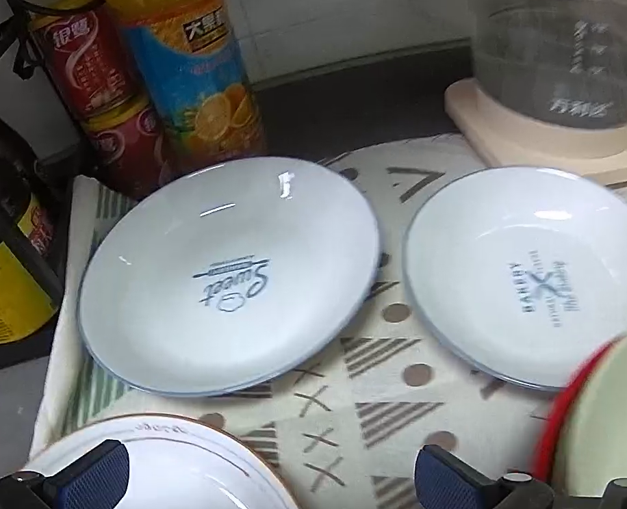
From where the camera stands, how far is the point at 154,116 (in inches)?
15.82

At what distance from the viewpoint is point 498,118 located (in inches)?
14.48

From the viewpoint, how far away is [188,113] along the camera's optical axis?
37.2 cm

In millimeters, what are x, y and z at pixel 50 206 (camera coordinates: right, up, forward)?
(-198, 42, 352)

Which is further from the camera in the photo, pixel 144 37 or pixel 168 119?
pixel 168 119

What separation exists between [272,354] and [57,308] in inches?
6.36

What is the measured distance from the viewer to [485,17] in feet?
1.07

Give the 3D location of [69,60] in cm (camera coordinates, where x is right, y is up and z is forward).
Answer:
(-18.2, 15.6, 34.2)

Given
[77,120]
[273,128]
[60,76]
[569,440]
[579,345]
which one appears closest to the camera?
[569,440]

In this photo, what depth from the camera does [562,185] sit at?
0.32 metres

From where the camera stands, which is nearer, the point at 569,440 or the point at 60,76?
the point at 569,440

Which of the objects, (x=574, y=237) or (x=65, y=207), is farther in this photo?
(x=65, y=207)

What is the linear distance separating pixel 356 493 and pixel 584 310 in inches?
6.96

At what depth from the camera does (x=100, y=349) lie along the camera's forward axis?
28.7 cm

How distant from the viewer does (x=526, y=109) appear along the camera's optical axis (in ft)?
1.11

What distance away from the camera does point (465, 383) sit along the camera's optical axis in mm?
266

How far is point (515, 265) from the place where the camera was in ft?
1.03

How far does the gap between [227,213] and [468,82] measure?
25.4cm

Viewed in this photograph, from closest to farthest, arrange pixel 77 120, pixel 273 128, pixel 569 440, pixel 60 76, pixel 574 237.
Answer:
pixel 569 440 < pixel 574 237 < pixel 60 76 < pixel 77 120 < pixel 273 128

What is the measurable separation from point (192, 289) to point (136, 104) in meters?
0.16

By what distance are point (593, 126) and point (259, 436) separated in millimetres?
307

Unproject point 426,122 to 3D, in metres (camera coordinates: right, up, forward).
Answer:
(0.101, 0.119, 0.435)

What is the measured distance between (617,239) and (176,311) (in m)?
0.30
